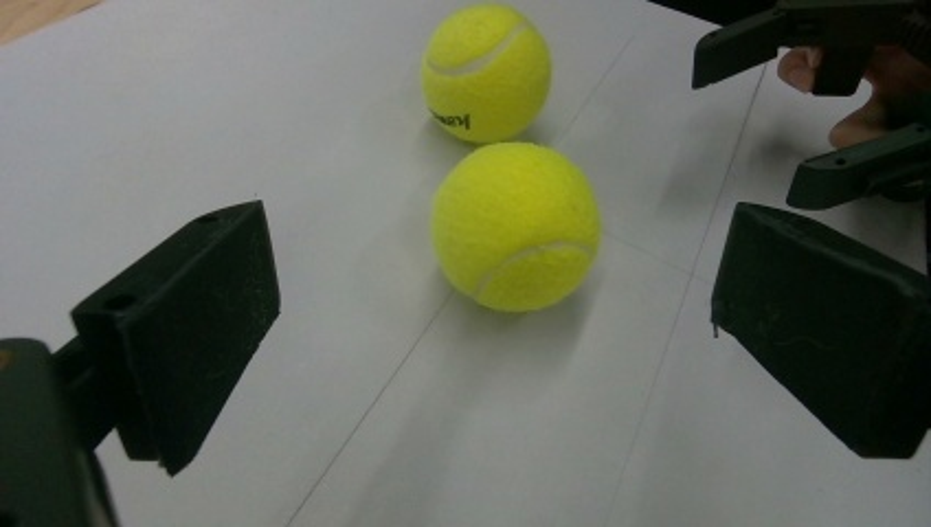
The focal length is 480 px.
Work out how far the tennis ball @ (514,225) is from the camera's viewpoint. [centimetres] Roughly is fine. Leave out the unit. 16
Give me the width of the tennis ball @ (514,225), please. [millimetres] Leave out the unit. 61
